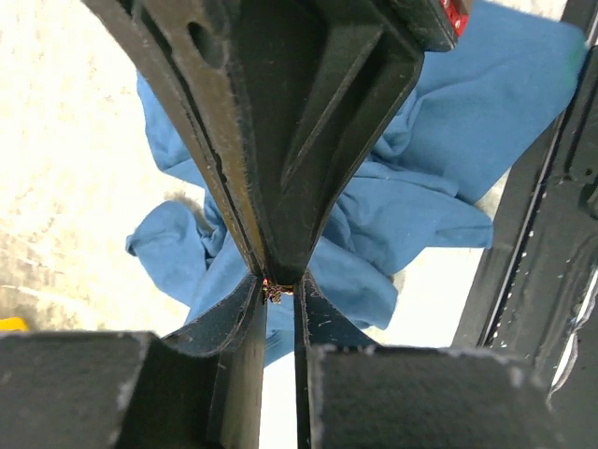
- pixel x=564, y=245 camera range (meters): 0.335
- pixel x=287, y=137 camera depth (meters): 0.094
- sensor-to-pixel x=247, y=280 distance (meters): 0.118
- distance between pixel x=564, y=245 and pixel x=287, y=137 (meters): 0.349
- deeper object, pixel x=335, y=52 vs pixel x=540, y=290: pixel x=540, y=290
